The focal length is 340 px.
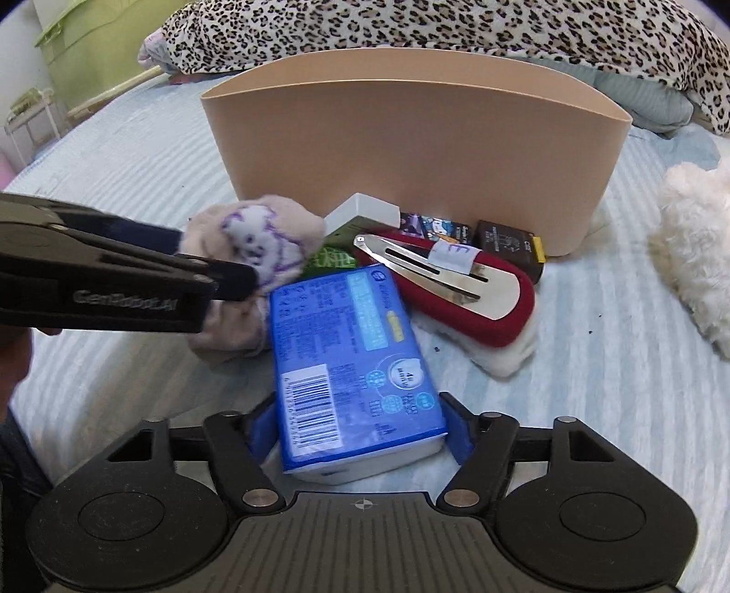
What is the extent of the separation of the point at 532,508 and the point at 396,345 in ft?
0.320

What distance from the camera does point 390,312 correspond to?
155 millimetres

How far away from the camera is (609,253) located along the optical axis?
0.713 ft

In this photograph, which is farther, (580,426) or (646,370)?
(646,370)

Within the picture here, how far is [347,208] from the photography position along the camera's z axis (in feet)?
0.594

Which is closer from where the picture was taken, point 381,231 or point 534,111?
point 534,111

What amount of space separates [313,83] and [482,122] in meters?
0.090

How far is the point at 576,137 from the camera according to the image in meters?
0.138

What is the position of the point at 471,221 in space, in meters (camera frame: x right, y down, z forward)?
(0.069, -0.063, 0.203)

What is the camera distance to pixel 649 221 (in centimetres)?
24.3

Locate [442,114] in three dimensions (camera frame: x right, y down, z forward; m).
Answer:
(0.041, -0.105, 0.149)

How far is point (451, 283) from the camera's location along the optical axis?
164 millimetres

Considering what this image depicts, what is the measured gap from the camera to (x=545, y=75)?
0.778 ft

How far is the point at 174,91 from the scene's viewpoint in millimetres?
633

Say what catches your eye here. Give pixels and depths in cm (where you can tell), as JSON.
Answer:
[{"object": "fluffy white toy", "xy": [694, 256]}, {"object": "blue tissue pack", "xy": [351, 361], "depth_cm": 14.1}, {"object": "large silver hair clip", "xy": [438, 278], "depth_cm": 16.8}, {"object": "dark little box", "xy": [509, 242], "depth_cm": 19.0}, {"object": "tan bin", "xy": [411, 151], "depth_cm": 17.2}]

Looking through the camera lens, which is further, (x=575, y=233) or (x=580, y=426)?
(x=575, y=233)

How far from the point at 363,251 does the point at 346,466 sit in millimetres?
114
